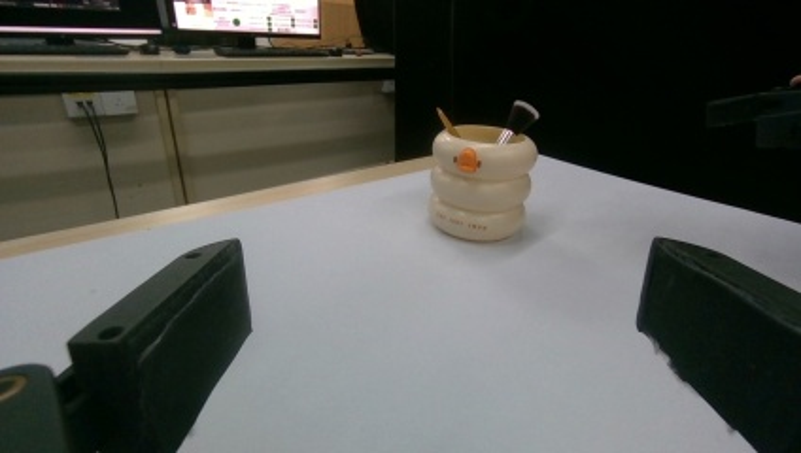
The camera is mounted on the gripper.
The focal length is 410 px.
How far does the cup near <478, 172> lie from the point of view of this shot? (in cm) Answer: 37.2cm
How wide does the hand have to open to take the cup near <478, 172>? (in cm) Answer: 9.5cm
